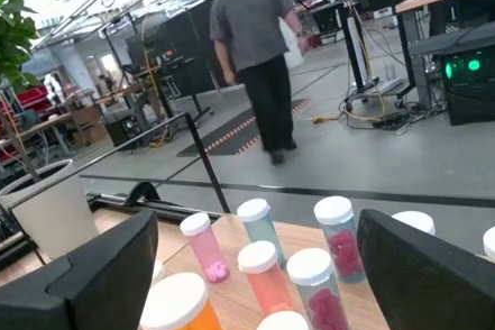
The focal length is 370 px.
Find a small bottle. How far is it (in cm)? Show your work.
Position in the image: (196, 230)
Endpoints: (191, 215), (223, 279)
Apparent size = √((223 - 191)² + (279 - 215)²) = 72 px
Real size ≈ 6.7 cm
Distance = focal length · real size / apparent size = 370 · 6.7 / 72 = 34.4 cm
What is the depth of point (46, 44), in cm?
501.1
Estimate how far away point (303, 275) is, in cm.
20.9
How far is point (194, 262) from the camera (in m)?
0.369
